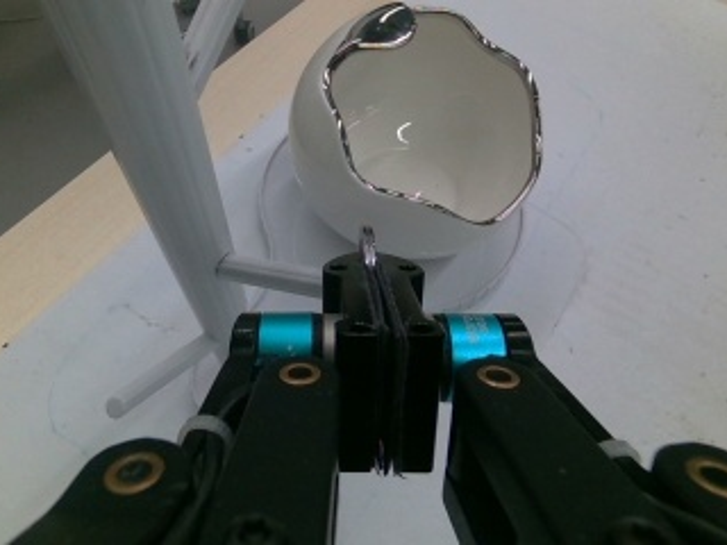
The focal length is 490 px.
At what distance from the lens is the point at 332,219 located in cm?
24.7

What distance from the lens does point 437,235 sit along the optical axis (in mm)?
235

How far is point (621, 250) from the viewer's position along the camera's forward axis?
32.7 centimetres

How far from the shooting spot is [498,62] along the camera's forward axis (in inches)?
10.72

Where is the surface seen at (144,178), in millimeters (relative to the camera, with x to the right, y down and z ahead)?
(-47, -20, 100)

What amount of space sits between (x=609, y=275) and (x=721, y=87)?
9.04 inches

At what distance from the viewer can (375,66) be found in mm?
263

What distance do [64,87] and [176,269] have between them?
4.700 feet

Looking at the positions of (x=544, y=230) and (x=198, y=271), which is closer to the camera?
(x=198, y=271)

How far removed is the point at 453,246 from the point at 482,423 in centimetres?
18.6

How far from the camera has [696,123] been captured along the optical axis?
39.7 centimetres

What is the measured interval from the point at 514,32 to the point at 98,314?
15.54 inches

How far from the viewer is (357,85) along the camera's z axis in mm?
260

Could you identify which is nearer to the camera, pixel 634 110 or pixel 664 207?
pixel 664 207

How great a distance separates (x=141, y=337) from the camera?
265 millimetres

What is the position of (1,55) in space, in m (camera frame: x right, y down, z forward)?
(-1.016, -0.610, 1.279)

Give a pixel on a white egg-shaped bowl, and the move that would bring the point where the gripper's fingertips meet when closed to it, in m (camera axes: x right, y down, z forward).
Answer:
(423, 126), offset (0.035, -0.094, 0.185)

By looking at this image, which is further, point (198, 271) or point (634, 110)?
point (634, 110)
